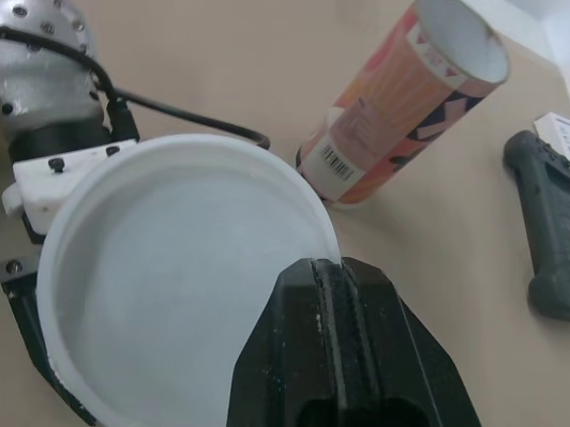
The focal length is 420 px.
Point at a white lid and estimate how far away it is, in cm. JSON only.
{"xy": [167, 248], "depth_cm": 10.5}
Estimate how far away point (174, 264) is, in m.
0.10
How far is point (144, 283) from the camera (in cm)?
10.3
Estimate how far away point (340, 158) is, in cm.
30.0
